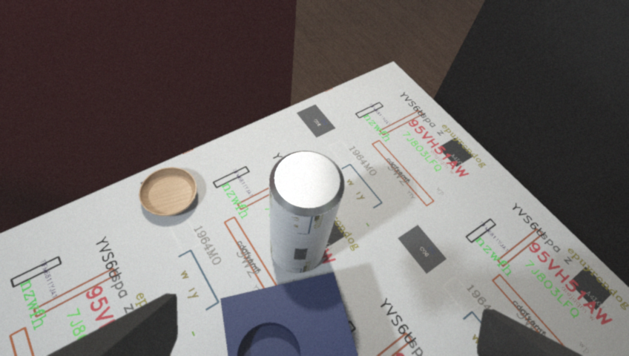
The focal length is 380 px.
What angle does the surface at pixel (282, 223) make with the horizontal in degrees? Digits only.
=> 90
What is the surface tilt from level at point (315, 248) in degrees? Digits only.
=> 90
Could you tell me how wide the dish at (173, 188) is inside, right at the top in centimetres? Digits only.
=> 5.3
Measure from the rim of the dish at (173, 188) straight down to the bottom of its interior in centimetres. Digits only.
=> 0.9
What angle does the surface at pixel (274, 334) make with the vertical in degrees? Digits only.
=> 90
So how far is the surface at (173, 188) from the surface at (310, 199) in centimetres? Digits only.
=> 20.1
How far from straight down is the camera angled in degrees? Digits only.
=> 32
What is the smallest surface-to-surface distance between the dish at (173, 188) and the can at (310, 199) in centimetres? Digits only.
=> 8.8
